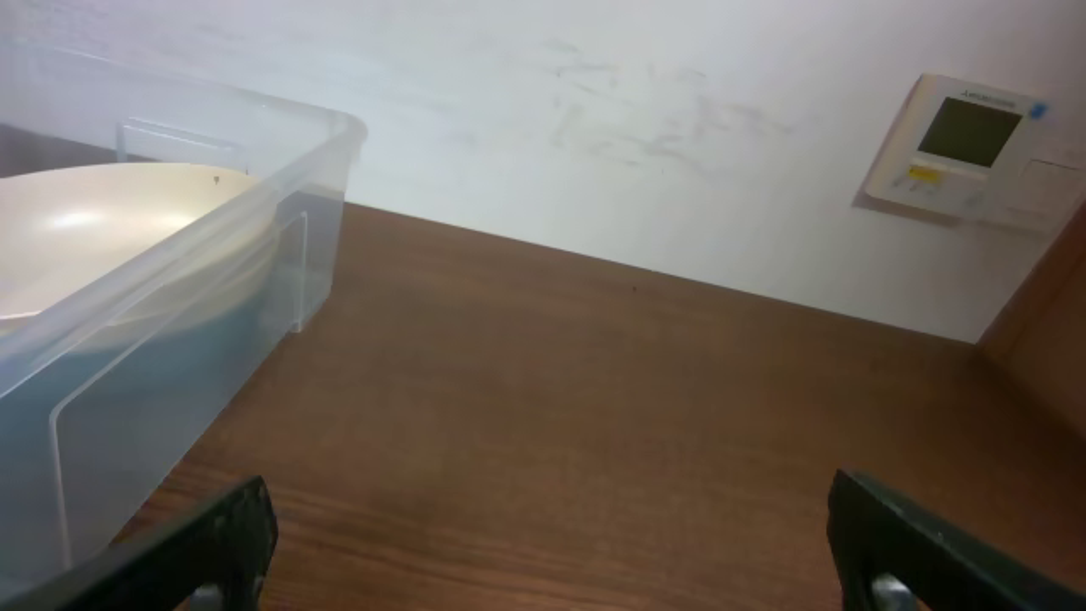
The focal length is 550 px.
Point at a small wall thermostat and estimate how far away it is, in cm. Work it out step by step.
Pixel: (959, 145)
Opposite edges: (940, 211), (971, 84)
Size in pixels = sqrt((971 - 940)^2 + (211 - 84)^2) = 131 px
True size: about 12.7 cm
Distance from the camera = focal length * true size / size in pixels = 550 * 12.7 / 131 = 53.3 cm
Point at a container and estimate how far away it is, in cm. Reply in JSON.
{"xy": [141, 325], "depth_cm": 21.2}
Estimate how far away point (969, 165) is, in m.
0.57
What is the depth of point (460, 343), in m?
0.43
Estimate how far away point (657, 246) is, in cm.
62.9
